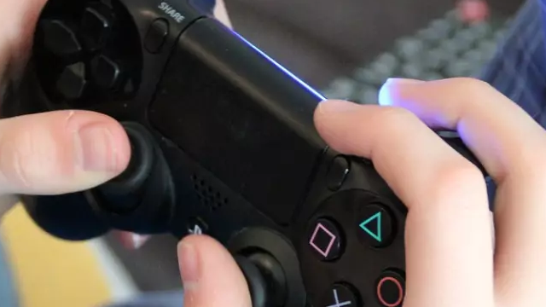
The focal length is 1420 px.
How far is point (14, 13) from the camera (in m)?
0.45
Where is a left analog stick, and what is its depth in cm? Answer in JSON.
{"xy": [130, 175], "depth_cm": 40.8}
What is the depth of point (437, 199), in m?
0.34
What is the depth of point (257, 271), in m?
0.38
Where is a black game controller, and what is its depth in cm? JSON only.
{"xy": [217, 150], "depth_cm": 39.9}
